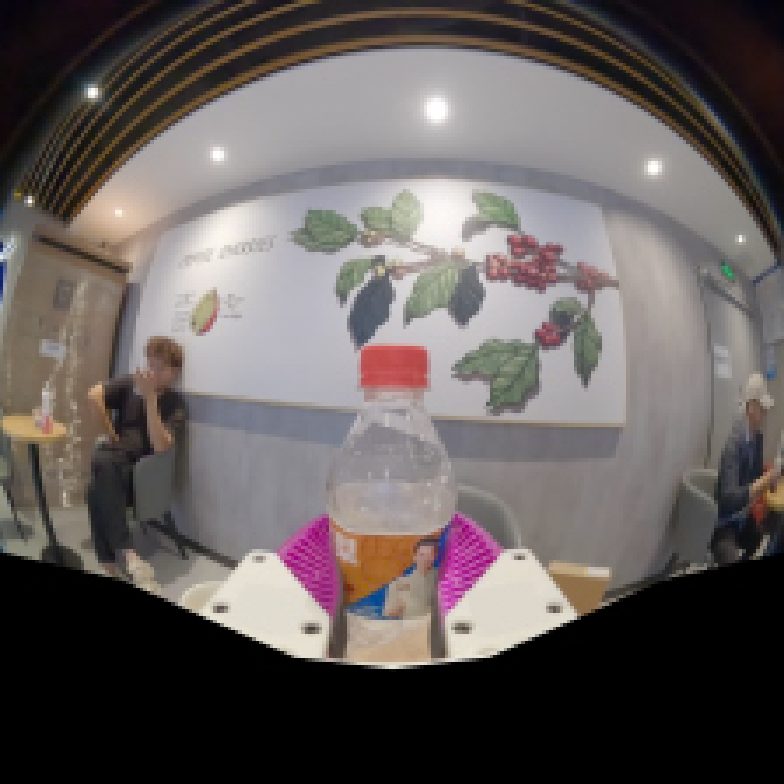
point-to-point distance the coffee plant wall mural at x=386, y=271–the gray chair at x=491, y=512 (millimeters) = 1074
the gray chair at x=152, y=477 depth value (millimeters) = 1158
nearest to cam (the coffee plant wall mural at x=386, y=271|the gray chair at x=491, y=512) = gray chair
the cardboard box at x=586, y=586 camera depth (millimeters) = 272
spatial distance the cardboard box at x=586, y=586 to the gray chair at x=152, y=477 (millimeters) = 1748
